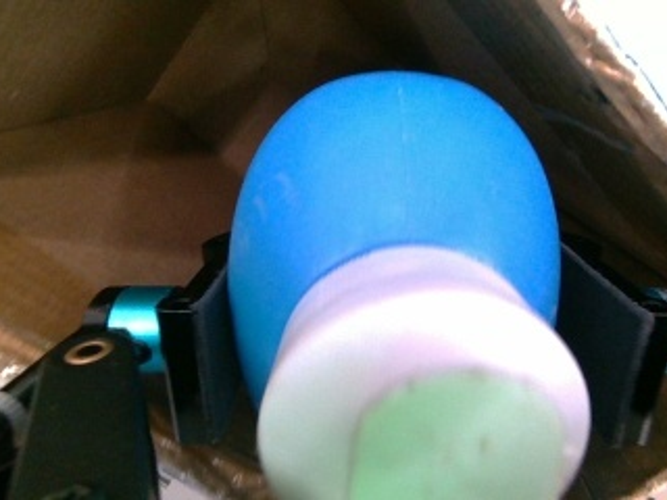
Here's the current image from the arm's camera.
What is the true 3D distance from point (90,276) to point (259,90)? Give it in cm. Write numbers in words.
=> fourteen centimetres
What is the true 3D distance from point (590,480) to point (105,171)? Give it in cm. Write numbers in words.
=> fifteen centimetres
What is the true 3D distance from point (194,96) to point (526,28)? Give it in cm. Write numbers in words.
=> eighteen centimetres
Determine whether point (540,61) is located at a distance greater than 2.9 centimetres from the camera.
=> yes
Between point (90,276) and point (105,171), which is further from where the shot was taken?
=> point (105,171)
